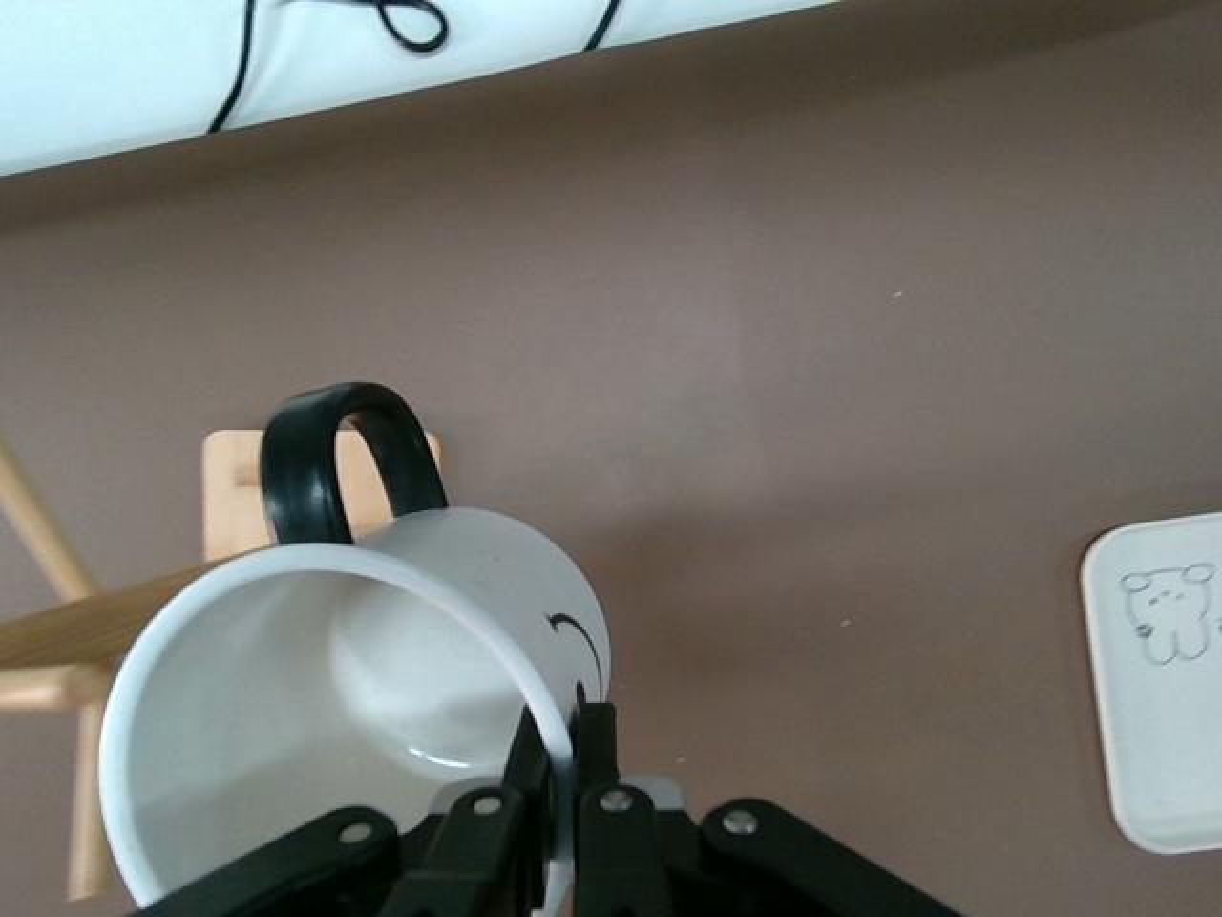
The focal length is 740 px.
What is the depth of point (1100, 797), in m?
0.489
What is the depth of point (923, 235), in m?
0.481
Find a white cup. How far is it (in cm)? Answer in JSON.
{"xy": [365, 709], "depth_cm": 20.5}
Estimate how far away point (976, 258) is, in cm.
48.0
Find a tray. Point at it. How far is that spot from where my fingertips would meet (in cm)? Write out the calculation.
Where the fingertips would meet: pixel (570, 746), depth ≈ 16.4 cm
Tray: pixel (1159, 688), depth ≈ 48.4 cm
Forward = object depth - fingertip depth = 48.4 - 16.4 = 32.0 cm
Right of the fingertips ≈ 36.9 cm
Down from the fingertips ≈ 8.4 cm
Total distance = √(forward² + right² + down²) = √(32.0² + 36.9² + 8.4²) = 49.6 cm
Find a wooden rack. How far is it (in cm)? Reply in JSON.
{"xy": [96, 631], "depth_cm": 26.6}
